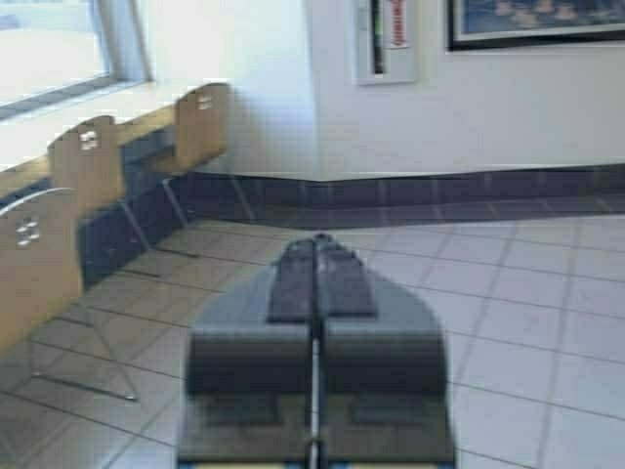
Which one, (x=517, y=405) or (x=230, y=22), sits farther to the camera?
(x=230, y=22)

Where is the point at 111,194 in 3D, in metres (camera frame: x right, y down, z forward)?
(-0.877, -0.096, 2.438)

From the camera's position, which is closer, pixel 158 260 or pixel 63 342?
pixel 63 342

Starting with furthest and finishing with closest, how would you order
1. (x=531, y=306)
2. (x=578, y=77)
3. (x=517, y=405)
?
(x=578, y=77) → (x=531, y=306) → (x=517, y=405)

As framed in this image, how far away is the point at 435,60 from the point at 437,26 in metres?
0.141

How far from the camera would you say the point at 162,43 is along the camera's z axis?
3110mm

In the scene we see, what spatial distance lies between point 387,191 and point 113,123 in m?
1.278

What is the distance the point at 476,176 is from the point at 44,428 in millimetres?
2039

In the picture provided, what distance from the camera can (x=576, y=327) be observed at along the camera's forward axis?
2.043 metres

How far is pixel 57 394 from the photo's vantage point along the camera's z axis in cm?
201.9

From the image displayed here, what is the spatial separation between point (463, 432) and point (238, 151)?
193.8 cm

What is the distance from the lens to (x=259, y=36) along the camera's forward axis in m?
2.894

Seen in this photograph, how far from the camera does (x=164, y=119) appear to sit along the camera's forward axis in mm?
2721

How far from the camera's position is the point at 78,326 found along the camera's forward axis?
7.796 feet

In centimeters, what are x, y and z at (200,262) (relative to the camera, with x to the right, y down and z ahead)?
(-60.2, 18.4, 274.6)

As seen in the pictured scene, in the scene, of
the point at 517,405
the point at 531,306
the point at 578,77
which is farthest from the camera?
the point at 578,77

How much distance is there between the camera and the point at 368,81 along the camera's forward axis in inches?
112.52

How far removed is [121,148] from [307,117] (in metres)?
0.879

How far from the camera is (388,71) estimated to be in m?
2.834

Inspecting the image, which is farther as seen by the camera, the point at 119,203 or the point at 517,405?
the point at 119,203

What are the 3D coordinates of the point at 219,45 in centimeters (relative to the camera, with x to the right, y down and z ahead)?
(-57.0, -82.4, 299.0)

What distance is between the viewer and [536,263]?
243.9 cm

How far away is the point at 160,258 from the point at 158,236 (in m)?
0.229
